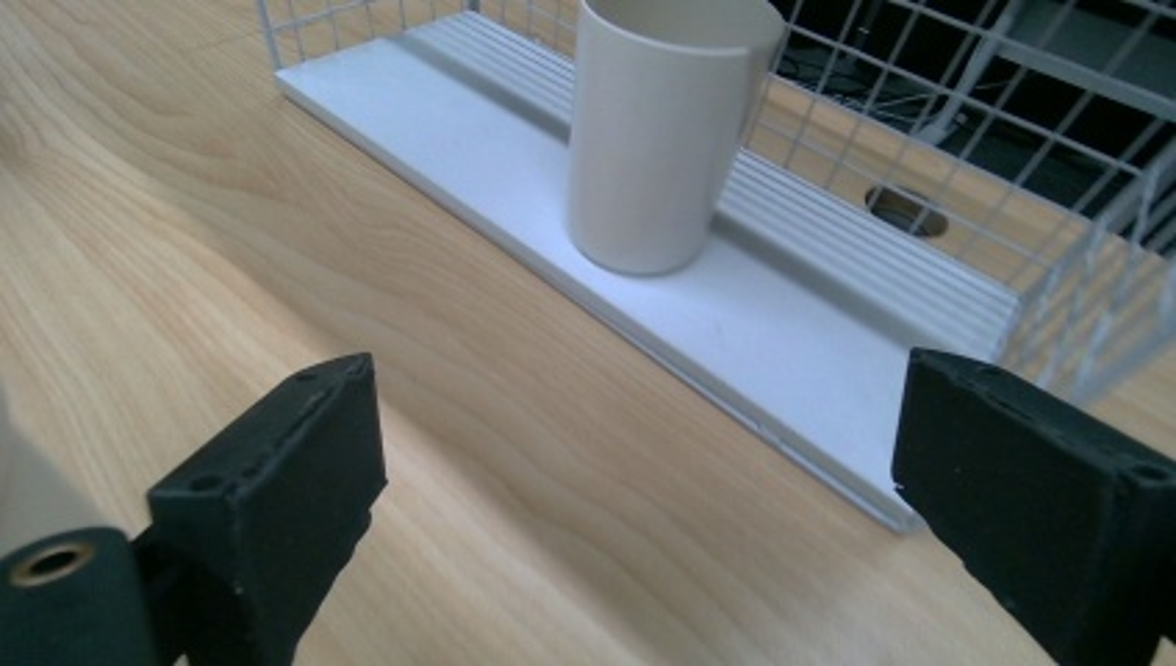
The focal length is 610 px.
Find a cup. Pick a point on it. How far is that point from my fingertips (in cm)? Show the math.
Where the fingertips would meet: at (634, 367), depth ~ 11.2 cm
Cup: at (667, 131), depth ~ 21.2 cm
Ahead = object depth - fingertip depth = 21.2 - 11.2 = 10.0 cm
Right of the fingertips ~ 1.9 cm
Down from the fingertips ~ -7.7 cm
Distance = sqrt(ahead**2 + right**2 + down**2) = sqrt(10.0**2 + 1.9**2 + (-7.7)**2) = 12.8 cm
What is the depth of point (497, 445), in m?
0.224
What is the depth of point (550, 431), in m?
0.230
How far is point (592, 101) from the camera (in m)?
0.219
